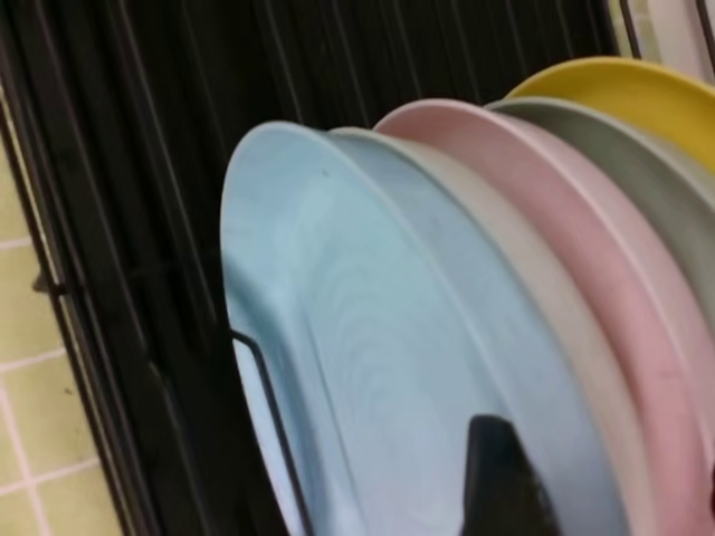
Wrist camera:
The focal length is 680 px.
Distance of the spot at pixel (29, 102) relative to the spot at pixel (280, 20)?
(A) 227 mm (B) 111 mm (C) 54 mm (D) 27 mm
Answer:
B
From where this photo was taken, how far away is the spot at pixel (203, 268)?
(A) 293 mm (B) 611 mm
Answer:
A
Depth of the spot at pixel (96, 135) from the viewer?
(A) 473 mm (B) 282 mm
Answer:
B
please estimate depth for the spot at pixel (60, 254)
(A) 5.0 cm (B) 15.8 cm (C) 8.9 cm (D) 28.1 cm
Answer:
D
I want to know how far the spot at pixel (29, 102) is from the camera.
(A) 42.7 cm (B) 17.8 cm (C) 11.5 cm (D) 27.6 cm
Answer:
D
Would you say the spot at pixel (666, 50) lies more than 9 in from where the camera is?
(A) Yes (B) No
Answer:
A
